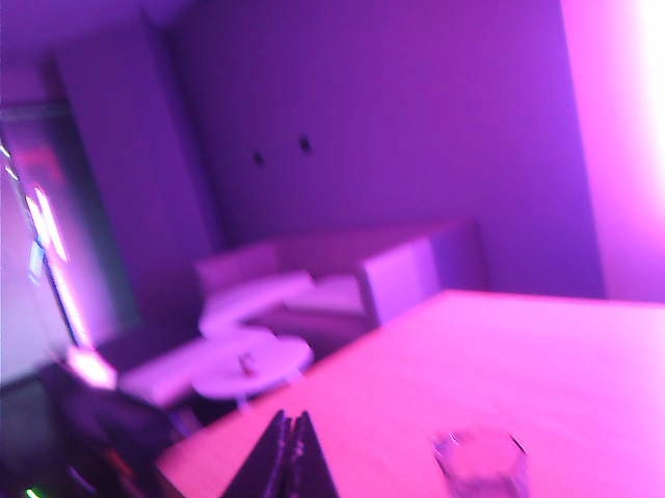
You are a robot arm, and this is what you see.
the mug at <481, 463> z distance from camera:
0.46 m.
the spot at <631, 477> depth estimate:
0.50 m.
the spot at <538, 72> compared to the spot at <424, 137>, nearer:
The spot at <538, 72>.
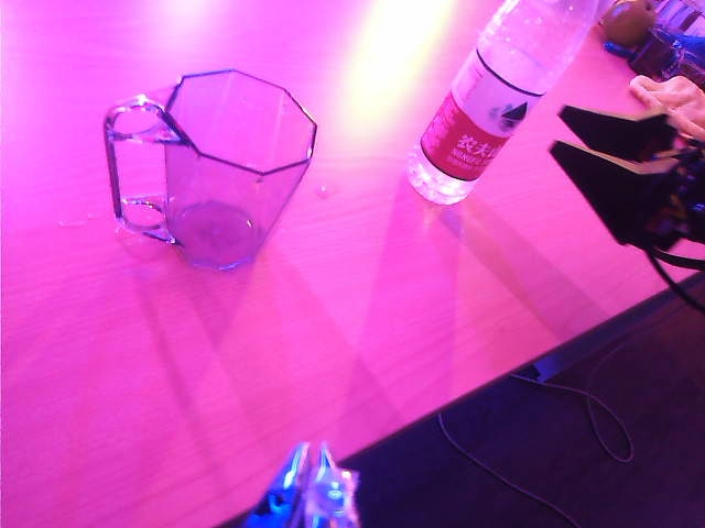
the mug at <225, 164> z distance from camera:
0.25 m.
the spot at <568, 435> depth estimate:
1.51 m.
the spot at <486, 139> compared to the spot at <425, 413>, nearer:
The spot at <425, 413>.
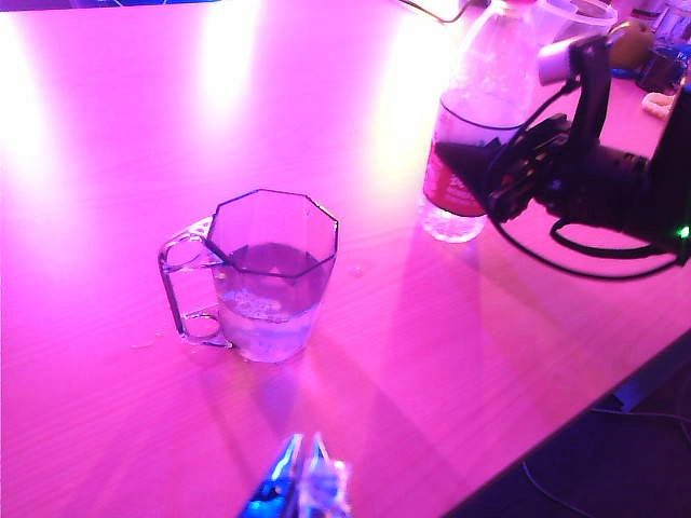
the bench at <131, 141> z distance from camera:
0.52 m.
the spot at <637, 56> depth estimate:
0.93 m.
the spot at <286, 69> compared to the mug at <271, 275>, nearer:
The mug at <271, 275>.
